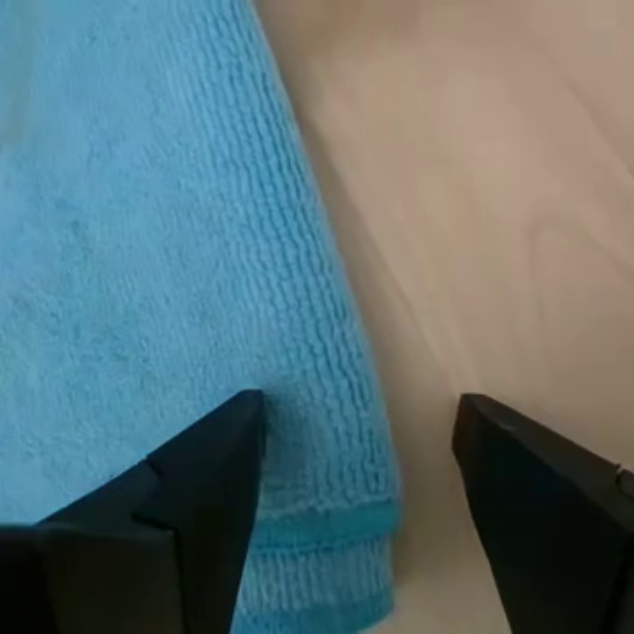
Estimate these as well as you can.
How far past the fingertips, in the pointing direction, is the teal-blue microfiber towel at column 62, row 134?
5.8 centimetres more.
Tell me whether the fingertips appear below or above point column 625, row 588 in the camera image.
In the camera image, the fingertips are above point column 625, row 588.
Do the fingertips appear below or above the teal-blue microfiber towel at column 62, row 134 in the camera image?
In the camera image, the fingertips are below the teal-blue microfiber towel at column 62, row 134.
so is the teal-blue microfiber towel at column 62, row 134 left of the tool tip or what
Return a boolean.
true
